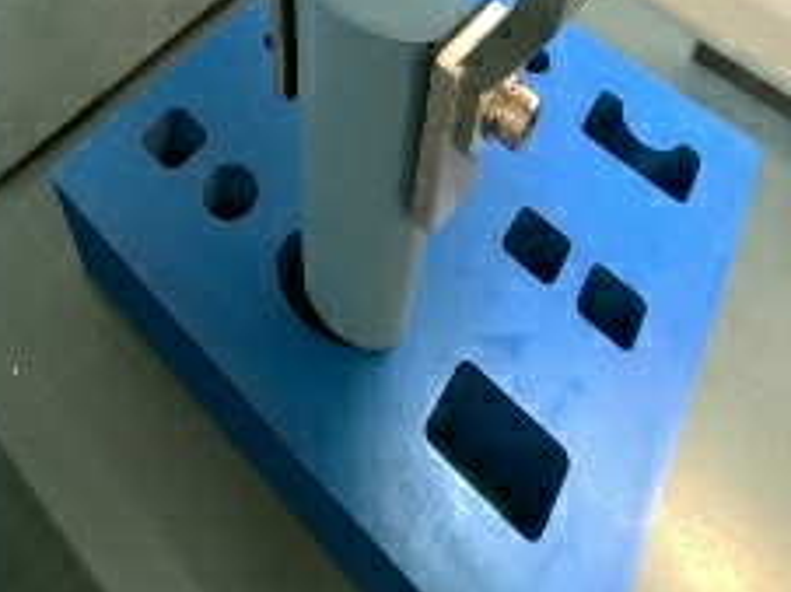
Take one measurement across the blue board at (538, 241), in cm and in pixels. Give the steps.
Actual size ≈ 24.5 cm
Opposite edges: (268, 475), (695, 106)
Apparent size = √((695 − 268)² + (475 − 106)²) = 564 px
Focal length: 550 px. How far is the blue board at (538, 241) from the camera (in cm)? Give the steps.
Distance from the camera = focal length × actual size ÷ apparent size = 550 × 24.5 ÷ 564 = 23.9 cm
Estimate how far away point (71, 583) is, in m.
0.198
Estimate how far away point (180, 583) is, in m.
0.201
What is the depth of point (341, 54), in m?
0.119
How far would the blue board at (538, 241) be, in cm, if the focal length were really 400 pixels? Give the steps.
Distance from the camera = focal length × actual size ÷ apparent size = 400 × 24.5 ÷ 564 = 17.4 cm
